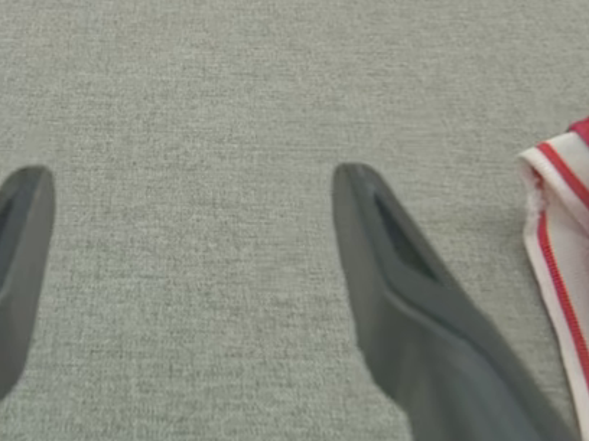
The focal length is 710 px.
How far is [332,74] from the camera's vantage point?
0.952 feet

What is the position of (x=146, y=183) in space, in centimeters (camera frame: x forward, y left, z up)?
(24.0, 5.1, 1.3)

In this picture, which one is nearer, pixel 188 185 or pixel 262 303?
pixel 262 303

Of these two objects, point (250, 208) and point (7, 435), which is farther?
point (250, 208)

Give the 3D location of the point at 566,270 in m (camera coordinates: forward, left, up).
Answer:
(0.236, -0.081, -0.014)

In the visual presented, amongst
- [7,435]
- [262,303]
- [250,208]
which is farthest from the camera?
[250,208]

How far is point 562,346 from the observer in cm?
22.4

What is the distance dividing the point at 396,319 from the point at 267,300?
0.137 metres

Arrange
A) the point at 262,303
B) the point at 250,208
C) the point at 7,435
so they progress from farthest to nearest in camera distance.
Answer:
the point at 250,208
the point at 262,303
the point at 7,435

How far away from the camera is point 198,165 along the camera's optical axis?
0.248 metres

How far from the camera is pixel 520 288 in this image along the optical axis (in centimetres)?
23.6

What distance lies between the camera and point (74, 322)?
0.205m

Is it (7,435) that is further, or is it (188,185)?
(188,185)

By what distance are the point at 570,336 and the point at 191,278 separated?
0.112m

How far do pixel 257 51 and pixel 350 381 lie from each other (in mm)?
146

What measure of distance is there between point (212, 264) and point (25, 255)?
13.9 cm

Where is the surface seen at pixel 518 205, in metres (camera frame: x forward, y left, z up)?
(0.258, -0.075, 0.006)

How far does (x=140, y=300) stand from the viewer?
0.699 ft

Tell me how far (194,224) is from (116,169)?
3.6cm

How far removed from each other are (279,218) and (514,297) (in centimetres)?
7.5

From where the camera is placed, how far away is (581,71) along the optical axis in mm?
311

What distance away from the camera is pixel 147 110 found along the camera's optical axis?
26.3cm

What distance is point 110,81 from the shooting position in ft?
0.887
